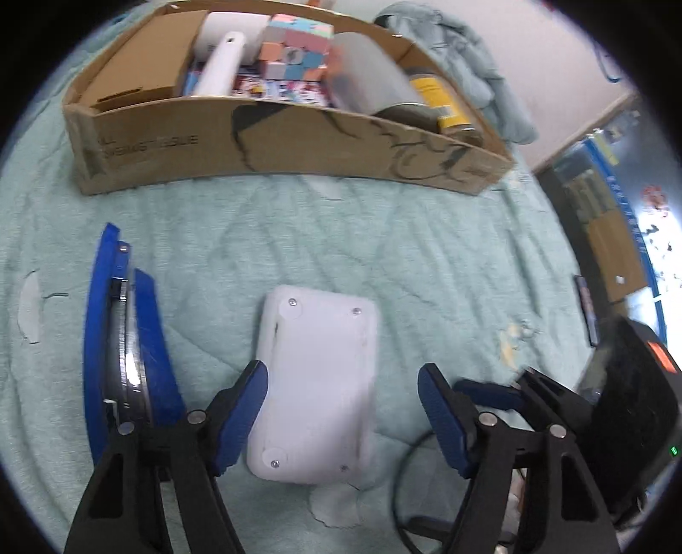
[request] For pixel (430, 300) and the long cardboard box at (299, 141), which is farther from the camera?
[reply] Pixel (430, 300) is deeper.
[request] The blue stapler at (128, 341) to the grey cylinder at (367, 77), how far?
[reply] Around 23.4 cm.
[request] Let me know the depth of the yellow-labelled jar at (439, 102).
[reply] The yellow-labelled jar at (439, 102) sits about 18.7 cm away.
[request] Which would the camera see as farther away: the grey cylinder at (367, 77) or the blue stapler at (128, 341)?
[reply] My answer is the grey cylinder.
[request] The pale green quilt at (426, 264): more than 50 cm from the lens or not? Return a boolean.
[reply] False
